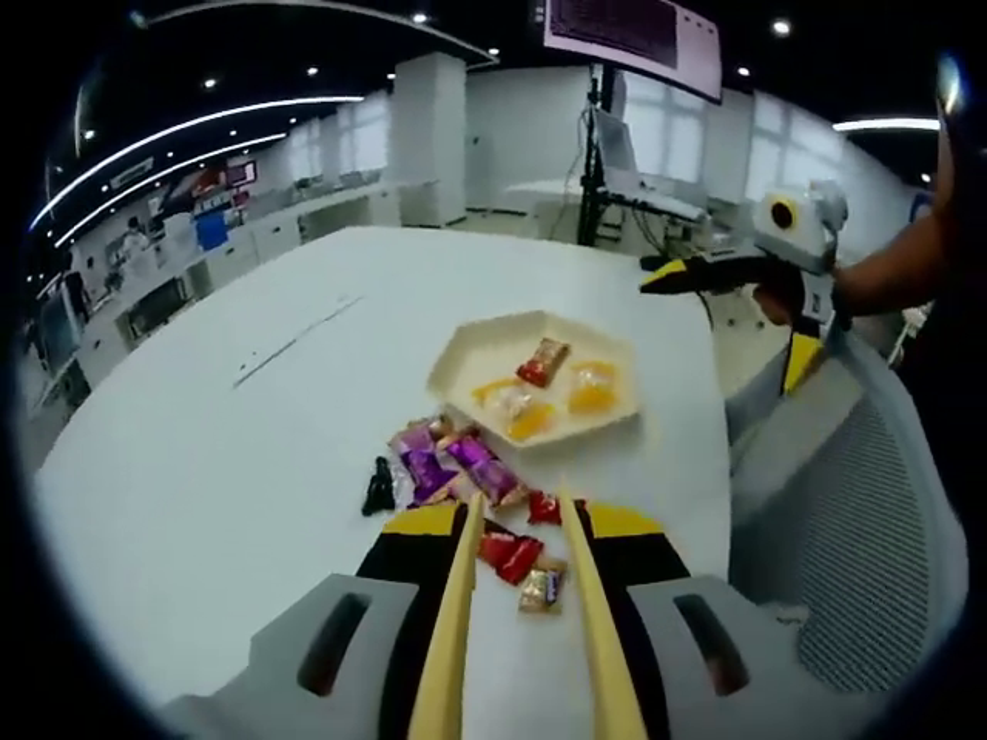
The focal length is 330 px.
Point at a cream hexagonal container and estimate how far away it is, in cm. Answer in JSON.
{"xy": [461, 358], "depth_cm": 36.3}
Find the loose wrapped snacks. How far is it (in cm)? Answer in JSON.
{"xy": [485, 469], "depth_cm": 23.6}
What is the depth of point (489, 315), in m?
0.47
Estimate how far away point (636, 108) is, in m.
3.15
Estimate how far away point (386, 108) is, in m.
3.42
